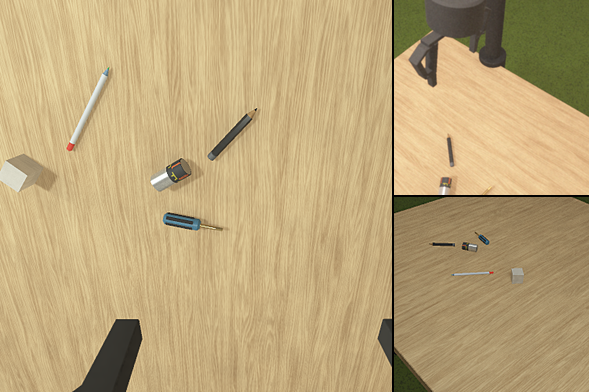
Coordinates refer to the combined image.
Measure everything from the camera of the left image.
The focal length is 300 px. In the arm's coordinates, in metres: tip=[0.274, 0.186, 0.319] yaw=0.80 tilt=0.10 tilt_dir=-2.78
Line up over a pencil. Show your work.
Pencil: pixel (231, 135)
Going straight down, the gripper lands at: (262, 142)
Offset right in the image ~ -0.039 m
Offset up in the image ~ 0.010 m
Image right, in the arm's axes = (cos(yaw), sin(yaw)) = (cos(0.80), sin(0.80)) = (0.697, 0.717)
Image up, in the arm's axes = (-sin(yaw), cos(yaw)) = (-0.717, 0.697)
Move = offset right * image right + offset up * image up = -0.039 * (0.697, 0.717) + 0.010 * (-0.717, 0.697) = (-0.034, -0.021) m
New position = tip + move = (0.274, 0.186) + (-0.034, -0.021) = (0.240, 0.165) m
Distance to move = sqrt((-0.034)**2 + (-0.021)**2) = 0.040 m
Already lined up (within 0.02 m)? 0.040 >= 0.02, so no
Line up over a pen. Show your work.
Pen: pixel (88, 110)
Going straight down, the gripper lands at: (262, 142)
Offset right in the image ~ -0.229 m
Offset up in the image ~ 0.039 m
Image right, in the arm's axes = (cos(yaw), sin(yaw)) = (cos(0.80), sin(0.80)) = (0.697, 0.717)
Image up, in the arm's axes = (-sin(yaw), cos(yaw)) = (-0.717, 0.697)
Move = offset right * image right + offset up * image up = -0.229 * (0.697, 0.717) + 0.039 * (-0.717, 0.697) = (-0.188, -0.137) m
New position = tip + move = (0.274, 0.186) + (-0.188, -0.137) = (0.086, 0.049) m
Distance to move = sqrt((-0.188)**2 + (-0.137)**2) = 0.233 m
Already lined up (within 0.02 m)? 0.233 >= 0.02, so no
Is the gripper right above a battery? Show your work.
Battery: pixel (171, 175)
Going straight down, the gripper lands at: (262, 142)
Offset right in the image ~ -0.118 m
Offset up in the image ~ -0.041 m
Image right, in the arm's axes = (cos(yaw), sin(yaw)) = (cos(0.80), sin(0.80)) = (0.697, 0.717)
Image up, in the arm's axes = (-sin(yaw), cos(yaw)) = (-0.717, 0.697)
Move = offset right * image right + offset up * image up = -0.118 * (0.697, 0.717) + (-0.041) * (-0.717, 0.697) = (-0.053, -0.113) m
New position = tip + move = (0.274, 0.186) + (-0.053, -0.113) = (0.221, 0.073) m
Distance to move = sqrt((-0.053)**2 + (-0.113)**2) = 0.125 m
Lined up (within 0.02 m)? 0.125 >= 0.02, so no
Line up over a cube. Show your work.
Cube: pixel (20, 173)
Going straight down, the gripper lands at: (262, 142)
Offset right in the image ~ -0.327 m
Offset up in the image ~ -0.042 m
Image right, in the arm's axes = (cos(yaw), sin(yaw)) = (cos(0.80), sin(0.80)) = (0.697, 0.717)
Image up, in the arm's axes = (-sin(yaw), cos(yaw)) = (-0.717, 0.697)
Move = offset right * image right + offset up * image up = -0.327 * (0.697, 0.717) + (-0.042) * (-0.717, 0.697) = (-0.198, -0.264) m
New position = tip + move = (0.274, 0.186) + (-0.198, -0.264) = (0.076, -0.078) m
Distance to move = sqrt((-0.198)**2 + (-0.264)**2) = 0.330 m
Already lined up (within 0.02 m)? 0.330 >= 0.02, so no
